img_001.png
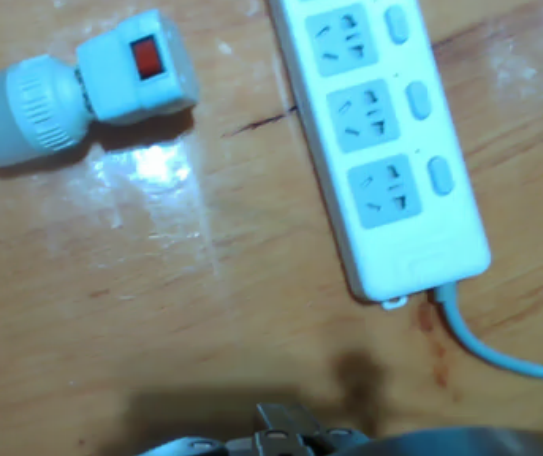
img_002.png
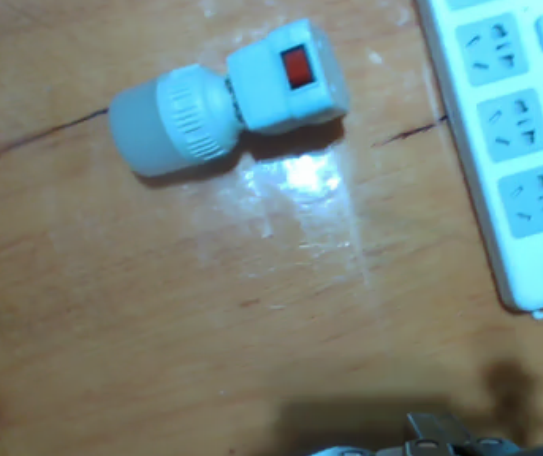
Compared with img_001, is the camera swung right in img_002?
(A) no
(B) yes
(A) no
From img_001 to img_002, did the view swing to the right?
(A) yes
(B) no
(B) no
